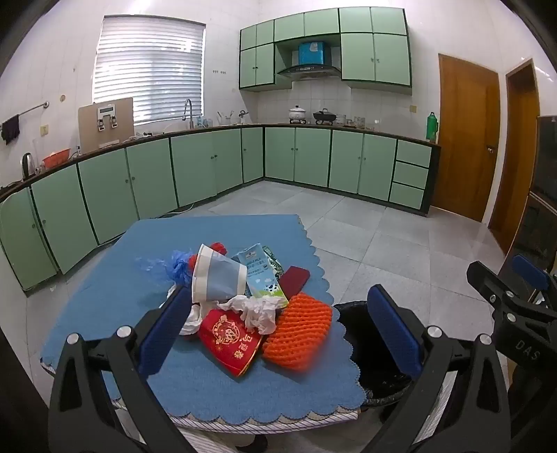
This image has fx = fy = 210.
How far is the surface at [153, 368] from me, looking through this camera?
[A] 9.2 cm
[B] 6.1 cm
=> [B] 6.1 cm
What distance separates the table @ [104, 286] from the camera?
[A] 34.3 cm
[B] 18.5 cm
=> [A] 34.3 cm
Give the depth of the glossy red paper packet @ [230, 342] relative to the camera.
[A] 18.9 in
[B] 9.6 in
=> [B] 9.6 in
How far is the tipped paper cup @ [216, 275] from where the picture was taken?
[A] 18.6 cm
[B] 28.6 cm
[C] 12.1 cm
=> [B] 28.6 cm
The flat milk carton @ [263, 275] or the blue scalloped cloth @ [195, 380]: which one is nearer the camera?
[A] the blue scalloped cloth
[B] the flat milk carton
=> [A] the blue scalloped cloth
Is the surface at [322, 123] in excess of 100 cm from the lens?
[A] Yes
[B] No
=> [A] Yes
